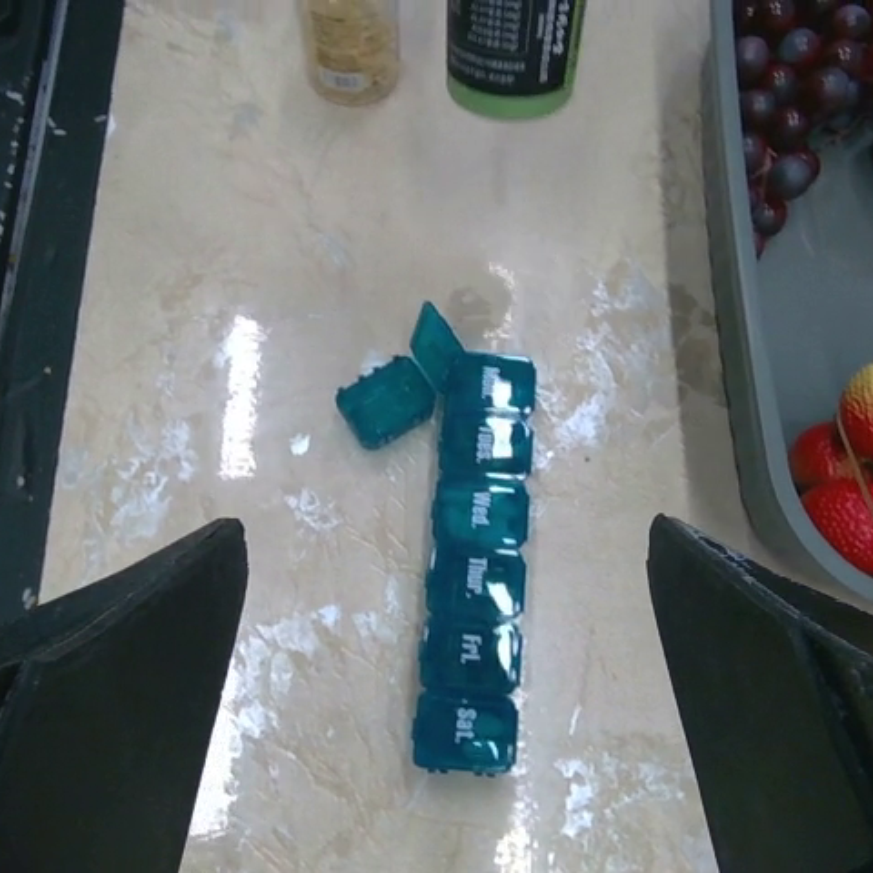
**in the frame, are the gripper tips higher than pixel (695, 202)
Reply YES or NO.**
NO.

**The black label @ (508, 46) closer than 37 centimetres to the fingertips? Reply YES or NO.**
YES

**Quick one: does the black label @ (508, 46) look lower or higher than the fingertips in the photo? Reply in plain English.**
In the photo, the black label @ (508, 46) appears higher than the fingertips.

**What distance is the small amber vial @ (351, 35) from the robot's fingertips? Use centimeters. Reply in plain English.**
The small amber vial @ (351, 35) sits 29.1 centimetres from the gripper's fingertips.

